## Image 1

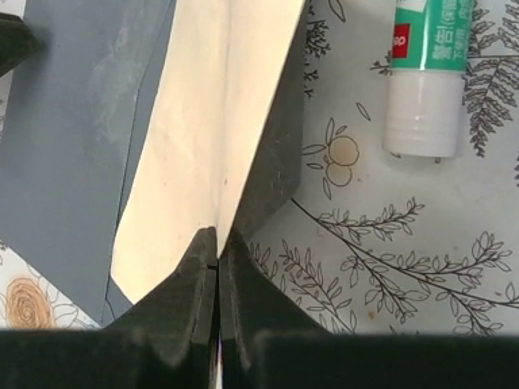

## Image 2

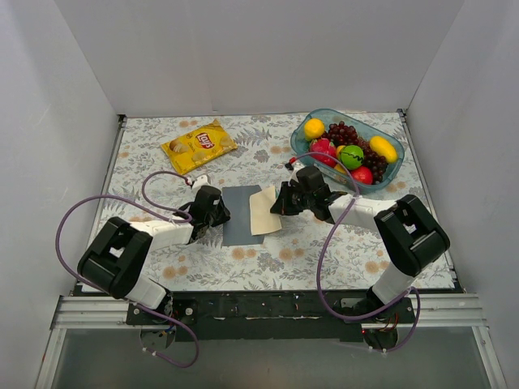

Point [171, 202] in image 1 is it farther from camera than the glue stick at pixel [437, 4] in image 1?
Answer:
yes
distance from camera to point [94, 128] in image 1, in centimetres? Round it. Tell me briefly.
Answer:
Roughly 23cm from the viewpoint.
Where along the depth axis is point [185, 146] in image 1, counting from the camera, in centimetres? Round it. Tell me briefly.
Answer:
Maybe 17cm.
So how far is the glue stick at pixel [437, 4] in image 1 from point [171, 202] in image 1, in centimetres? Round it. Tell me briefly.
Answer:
Approximately 10cm.
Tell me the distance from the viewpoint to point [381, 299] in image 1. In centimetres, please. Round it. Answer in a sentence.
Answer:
Point [381, 299] in image 1 sits about 17cm away.
